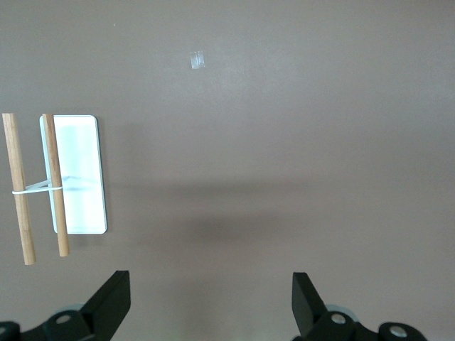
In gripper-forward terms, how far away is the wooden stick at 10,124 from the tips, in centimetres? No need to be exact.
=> 25 cm.
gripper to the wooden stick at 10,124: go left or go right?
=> Left.
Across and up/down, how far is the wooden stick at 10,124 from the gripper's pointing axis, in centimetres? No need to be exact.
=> Left: 31 cm; up: 11 cm.
